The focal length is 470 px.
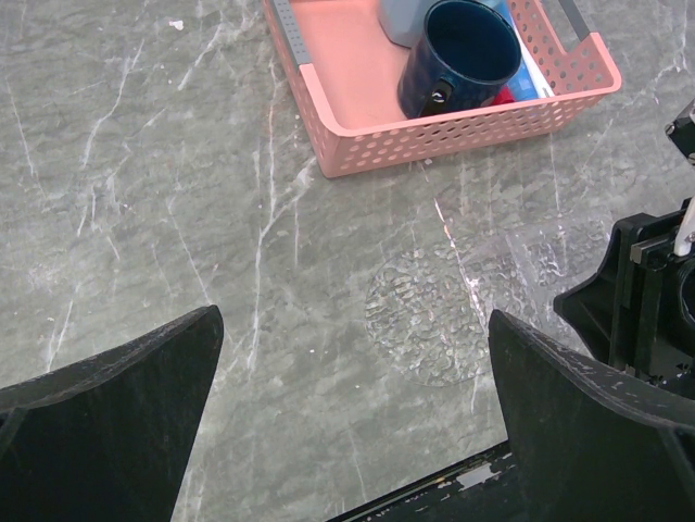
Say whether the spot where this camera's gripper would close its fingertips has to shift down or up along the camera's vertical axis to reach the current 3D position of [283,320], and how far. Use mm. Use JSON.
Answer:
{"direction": "down", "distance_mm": 28}

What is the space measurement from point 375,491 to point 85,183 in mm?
320

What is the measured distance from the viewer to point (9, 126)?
37.1 cm

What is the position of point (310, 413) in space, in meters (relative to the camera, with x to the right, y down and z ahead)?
(-0.028, 0.114, 0.352)

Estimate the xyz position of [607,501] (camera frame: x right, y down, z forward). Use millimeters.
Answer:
(42, 39, 72)

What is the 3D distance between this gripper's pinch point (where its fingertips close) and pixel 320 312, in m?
0.23

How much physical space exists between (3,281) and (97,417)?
1.039 ft

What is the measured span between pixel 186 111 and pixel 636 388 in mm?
404

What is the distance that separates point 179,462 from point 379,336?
26.8cm

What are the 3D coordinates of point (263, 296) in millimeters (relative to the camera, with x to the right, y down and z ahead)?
(-65, 28, 371)

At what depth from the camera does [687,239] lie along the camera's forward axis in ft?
0.74

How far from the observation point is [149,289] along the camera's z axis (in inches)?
13.97

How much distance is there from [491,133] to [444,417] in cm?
25.6

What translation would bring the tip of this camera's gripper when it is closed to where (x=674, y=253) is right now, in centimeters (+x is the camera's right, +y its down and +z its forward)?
(16.5, -2.2, 7.9)

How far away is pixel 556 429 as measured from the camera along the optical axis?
0.09 metres

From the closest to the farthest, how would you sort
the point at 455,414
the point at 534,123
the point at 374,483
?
the point at 374,483
the point at 455,414
the point at 534,123

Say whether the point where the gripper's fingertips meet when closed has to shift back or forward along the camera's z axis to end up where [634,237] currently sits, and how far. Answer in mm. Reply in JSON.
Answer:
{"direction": "forward", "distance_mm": 91}

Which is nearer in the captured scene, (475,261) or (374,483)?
(374,483)

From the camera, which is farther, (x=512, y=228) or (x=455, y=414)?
(x=512, y=228)

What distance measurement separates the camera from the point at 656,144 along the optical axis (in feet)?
1.71

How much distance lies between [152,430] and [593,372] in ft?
0.31

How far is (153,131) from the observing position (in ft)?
1.29

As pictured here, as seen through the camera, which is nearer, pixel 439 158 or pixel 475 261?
pixel 475 261

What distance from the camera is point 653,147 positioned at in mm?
519

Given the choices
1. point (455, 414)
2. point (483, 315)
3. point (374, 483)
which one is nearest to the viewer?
point (374, 483)

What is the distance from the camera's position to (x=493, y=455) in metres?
0.37

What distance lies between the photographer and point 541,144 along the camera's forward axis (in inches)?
19.00
